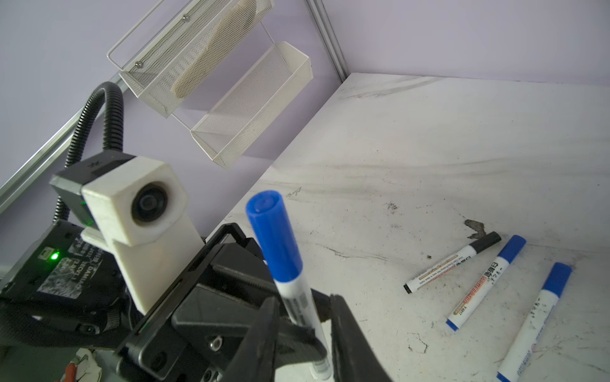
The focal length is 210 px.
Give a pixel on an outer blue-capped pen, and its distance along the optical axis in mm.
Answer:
(535, 321), 226 mm

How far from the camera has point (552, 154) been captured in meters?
0.300

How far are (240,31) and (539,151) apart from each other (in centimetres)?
55.5

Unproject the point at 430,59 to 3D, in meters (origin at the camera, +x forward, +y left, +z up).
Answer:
(0.483, -0.293, 0.266)

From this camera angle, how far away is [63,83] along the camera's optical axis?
0.430 meters

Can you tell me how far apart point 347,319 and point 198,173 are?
0.646 m

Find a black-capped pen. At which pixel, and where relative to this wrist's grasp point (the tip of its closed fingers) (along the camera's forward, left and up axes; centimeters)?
(452, 264), offset (19.5, -20.7, -5.1)

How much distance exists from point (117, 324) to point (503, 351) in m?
0.381

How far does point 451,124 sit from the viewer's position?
412 millimetres

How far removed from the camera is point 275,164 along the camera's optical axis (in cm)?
68.1

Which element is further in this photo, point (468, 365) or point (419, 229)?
point (419, 229)

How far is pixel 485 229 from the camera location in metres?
0.299

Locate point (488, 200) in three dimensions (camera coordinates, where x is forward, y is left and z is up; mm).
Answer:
(315, -276, -21)

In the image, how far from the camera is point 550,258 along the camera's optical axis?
0.826 feet

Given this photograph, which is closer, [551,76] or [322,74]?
[551,76]

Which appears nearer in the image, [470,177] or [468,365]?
[468,365]

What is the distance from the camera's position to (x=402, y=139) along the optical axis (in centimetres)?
45.9

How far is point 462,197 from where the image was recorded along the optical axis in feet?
1.103

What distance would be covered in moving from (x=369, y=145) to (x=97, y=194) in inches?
19.19
